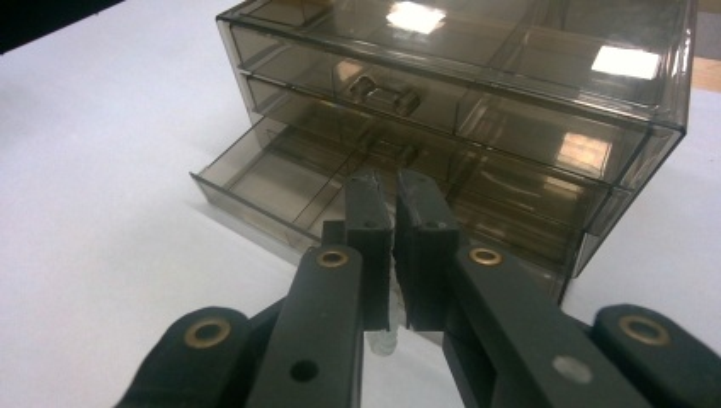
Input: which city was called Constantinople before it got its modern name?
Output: Istanbul was formerly called Constantinople.
Input: Work out how far the spot at pixel (107, 186) is from the camera's viewpoint. No need to be exact. Answer in a sentence.
Output: The camera is 0.28 metres from the spot at pixel (107, 186).
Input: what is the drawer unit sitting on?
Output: It's sitting on a white surface.
Input: Depth-wise, the spot at pixel (170, 26) or the bottom drawer near (255, 182): which comes first? Answer in a sentence.
Output: Pretty sure it's the bottom drawer near (255, 182).
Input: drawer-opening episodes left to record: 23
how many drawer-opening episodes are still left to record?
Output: There are 23 episodes left to record.
Input: The spot at pixel (67, 203) or the spot at pixel (337, 107): which one is farther away from the camera? Answer in a sentence.
Output: That's the spot at pixel (67, 203).
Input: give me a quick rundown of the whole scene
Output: A see-through, brownish-grey set of drawers stands on a white surface, with a low drawer pulled out. Black gripper jaws with brass-coloured rings at their joints reach in from the near side, and bright light reflects off the top of the unit.
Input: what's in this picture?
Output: A dark two-fingered gripper is in front of a smoky transparent drawer unit with one drawer pulled open, on a white surface.
